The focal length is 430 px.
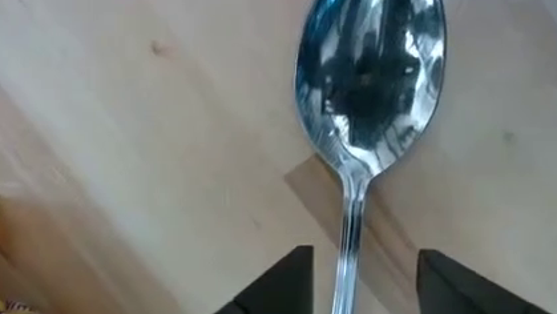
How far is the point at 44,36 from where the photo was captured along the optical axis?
5.30 inches

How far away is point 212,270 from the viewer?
139mm

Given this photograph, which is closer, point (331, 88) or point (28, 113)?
point (331, 88)

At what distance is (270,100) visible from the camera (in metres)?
0.128

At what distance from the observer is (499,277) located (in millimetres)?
126

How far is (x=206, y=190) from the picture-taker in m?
0.135

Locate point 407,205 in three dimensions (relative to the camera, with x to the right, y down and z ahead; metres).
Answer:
(0.039, 0.015, 0.127)

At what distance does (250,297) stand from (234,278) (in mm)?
66

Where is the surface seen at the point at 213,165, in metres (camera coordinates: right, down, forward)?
(-0.019, 0.003, 0.134)

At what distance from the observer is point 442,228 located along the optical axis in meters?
0.126

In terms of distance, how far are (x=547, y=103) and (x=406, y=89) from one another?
0.140ft

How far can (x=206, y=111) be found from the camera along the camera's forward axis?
131mm

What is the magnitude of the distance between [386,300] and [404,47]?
0.251 feet

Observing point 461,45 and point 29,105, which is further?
point 29,105

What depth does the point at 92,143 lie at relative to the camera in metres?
0.138

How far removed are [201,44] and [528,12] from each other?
91 millimetres

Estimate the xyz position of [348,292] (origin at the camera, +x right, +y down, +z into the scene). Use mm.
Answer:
(22, 43, 132)

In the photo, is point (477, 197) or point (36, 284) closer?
point (477, 197)

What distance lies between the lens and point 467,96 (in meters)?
0.120

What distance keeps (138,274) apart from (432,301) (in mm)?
96

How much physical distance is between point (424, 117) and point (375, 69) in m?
0.019
